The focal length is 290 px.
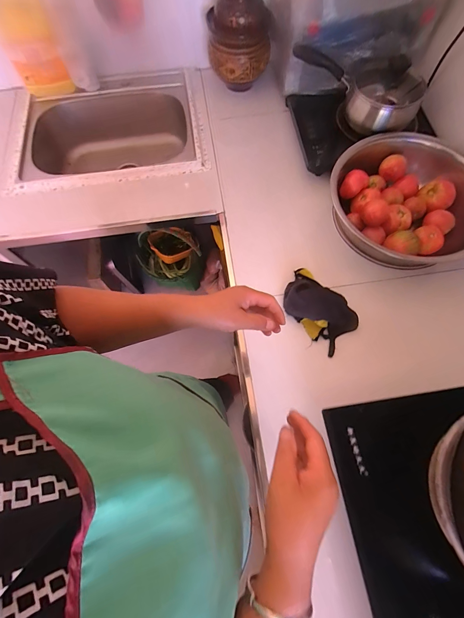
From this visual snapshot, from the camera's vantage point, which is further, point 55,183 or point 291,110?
point 291,110

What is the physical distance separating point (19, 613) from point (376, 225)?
29.62 inches

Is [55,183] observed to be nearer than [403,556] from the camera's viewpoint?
No

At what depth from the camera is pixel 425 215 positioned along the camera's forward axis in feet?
2.28

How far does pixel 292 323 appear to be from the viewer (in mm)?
645

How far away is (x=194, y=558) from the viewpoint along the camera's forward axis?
0.574 feet

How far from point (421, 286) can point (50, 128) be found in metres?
1.32

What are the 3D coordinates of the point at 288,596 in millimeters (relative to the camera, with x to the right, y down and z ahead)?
(47, 237, 238)

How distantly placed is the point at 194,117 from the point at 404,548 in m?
1.20

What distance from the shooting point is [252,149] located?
103.1 centimetres

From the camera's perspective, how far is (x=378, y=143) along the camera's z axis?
0.73 meters

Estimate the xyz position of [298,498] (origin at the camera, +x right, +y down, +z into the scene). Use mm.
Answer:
(62, 177, 268)

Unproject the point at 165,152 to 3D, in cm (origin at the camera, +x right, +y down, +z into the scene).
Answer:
(-26.6, -62.2, 114.5)

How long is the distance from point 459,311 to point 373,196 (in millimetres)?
342

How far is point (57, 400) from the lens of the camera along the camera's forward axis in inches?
6.54

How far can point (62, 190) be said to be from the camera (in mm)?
831

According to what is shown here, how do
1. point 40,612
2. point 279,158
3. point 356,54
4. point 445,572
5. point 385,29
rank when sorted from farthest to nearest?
1. point 279,158
2. point 356,54
3. point 385,29
4. point 445,572
5. point 40,612

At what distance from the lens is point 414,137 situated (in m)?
0.69

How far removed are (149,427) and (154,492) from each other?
0.04 meters

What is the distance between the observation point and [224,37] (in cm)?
80.9

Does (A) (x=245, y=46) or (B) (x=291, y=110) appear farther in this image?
(B) (x=291, y=110)

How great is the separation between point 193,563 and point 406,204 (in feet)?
2.66

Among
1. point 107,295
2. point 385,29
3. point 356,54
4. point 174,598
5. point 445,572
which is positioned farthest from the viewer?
point 356,54
